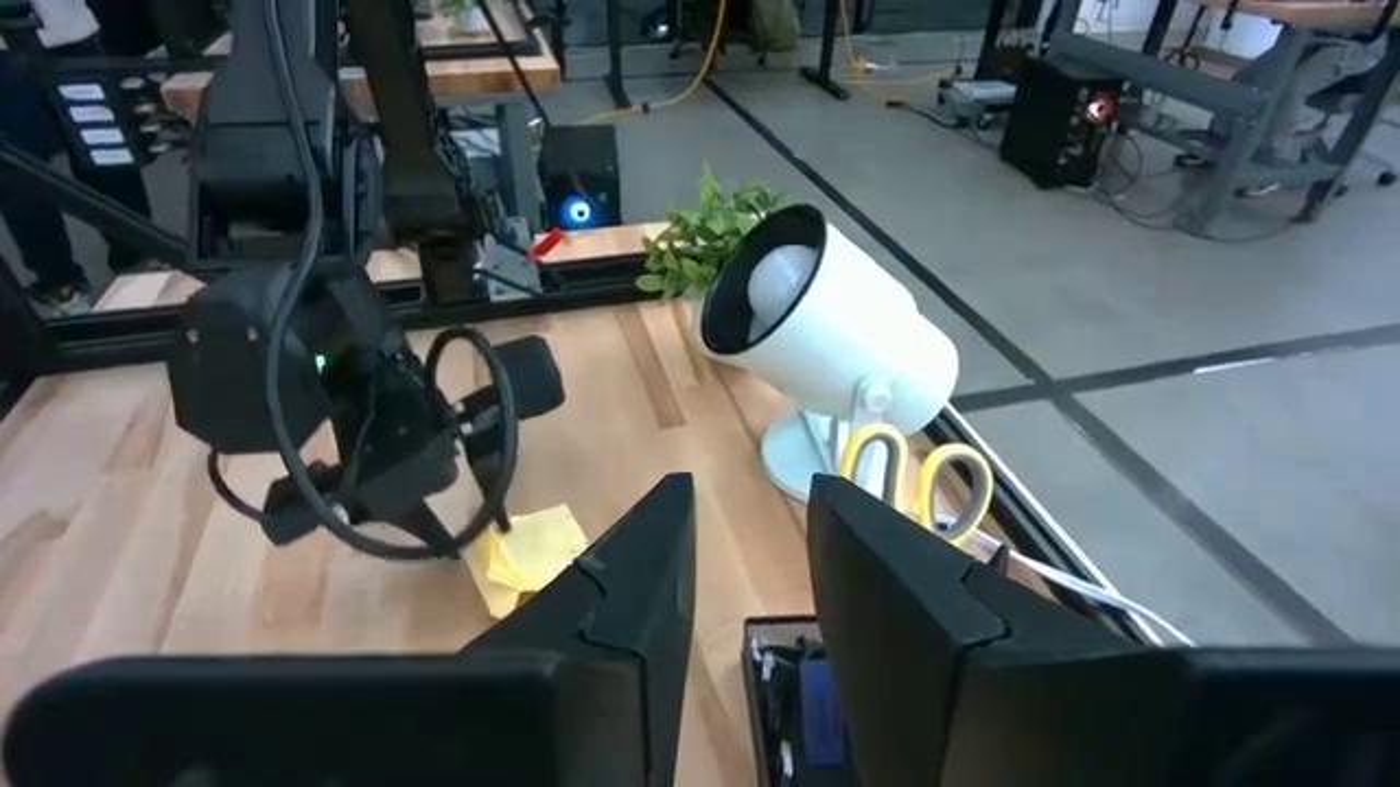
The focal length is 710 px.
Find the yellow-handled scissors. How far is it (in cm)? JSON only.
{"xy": [871, 436], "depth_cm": 34.0}
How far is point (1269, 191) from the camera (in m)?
3.249
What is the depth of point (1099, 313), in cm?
239.1
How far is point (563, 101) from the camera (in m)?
4.166
